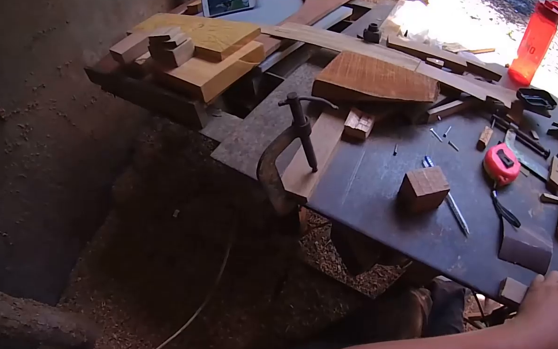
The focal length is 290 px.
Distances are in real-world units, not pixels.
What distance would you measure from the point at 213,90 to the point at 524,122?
61.4cm

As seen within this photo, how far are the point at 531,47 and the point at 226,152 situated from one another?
0.703 metres

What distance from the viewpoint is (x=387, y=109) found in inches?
17.07

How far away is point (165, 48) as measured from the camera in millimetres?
471

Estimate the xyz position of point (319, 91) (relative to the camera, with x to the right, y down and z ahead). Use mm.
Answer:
(62, -135, 453)

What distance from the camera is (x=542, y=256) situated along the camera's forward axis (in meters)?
0.271

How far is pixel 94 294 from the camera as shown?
0.917 meters

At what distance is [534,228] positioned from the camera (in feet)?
0.982

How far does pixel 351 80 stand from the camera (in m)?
0.435

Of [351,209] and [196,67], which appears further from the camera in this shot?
[196,67]

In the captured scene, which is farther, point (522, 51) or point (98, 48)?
point (98, 48)

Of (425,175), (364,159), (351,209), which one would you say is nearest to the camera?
(425,175)

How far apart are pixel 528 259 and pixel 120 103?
125.6 cm

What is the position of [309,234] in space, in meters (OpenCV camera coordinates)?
(0.116, 0.232, 1.093)

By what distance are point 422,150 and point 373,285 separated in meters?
0.782

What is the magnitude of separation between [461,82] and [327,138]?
29.9 centimetres

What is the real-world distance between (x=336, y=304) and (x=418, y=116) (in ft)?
2.417

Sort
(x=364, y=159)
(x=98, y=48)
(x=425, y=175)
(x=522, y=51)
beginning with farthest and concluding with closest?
(x=98, y=48) → (x=522, y=51) → (x=364, y=159) → (x=425, y=175)

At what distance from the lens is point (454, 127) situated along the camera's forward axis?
17.10 inches

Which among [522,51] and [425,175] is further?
[522,51]

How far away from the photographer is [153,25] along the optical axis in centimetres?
60.7

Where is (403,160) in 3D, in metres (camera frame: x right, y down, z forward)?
(0.185, -0.024, 0.405)

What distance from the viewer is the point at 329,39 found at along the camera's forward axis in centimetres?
55.5
